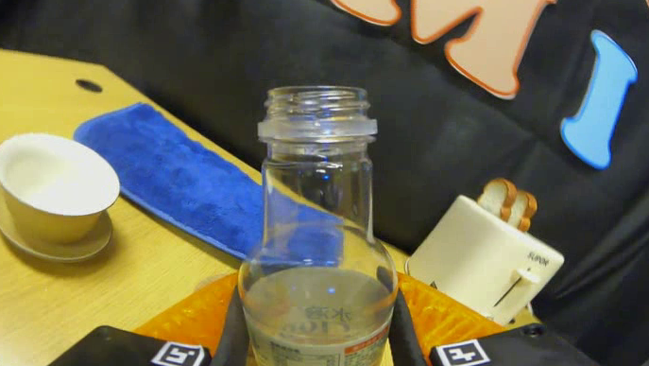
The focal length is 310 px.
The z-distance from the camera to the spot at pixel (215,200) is 31.3 centimetres.
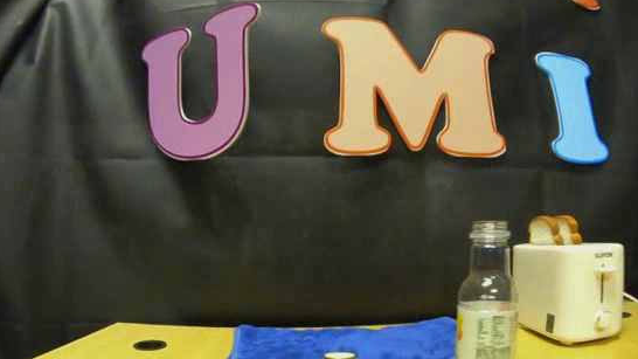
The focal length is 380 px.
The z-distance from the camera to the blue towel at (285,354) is 38.0 centimetres.
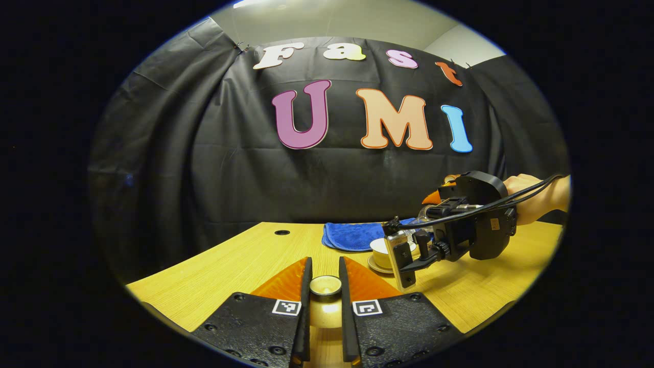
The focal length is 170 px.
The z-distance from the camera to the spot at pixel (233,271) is 22.9 centimetres.
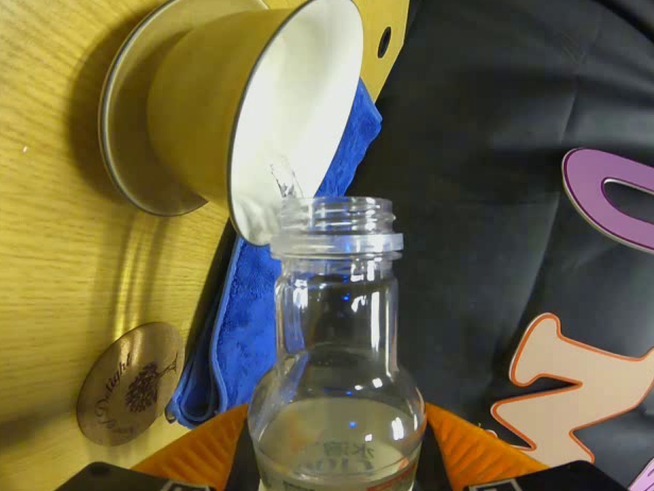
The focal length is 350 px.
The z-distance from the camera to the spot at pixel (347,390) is 9.0 centimetres.
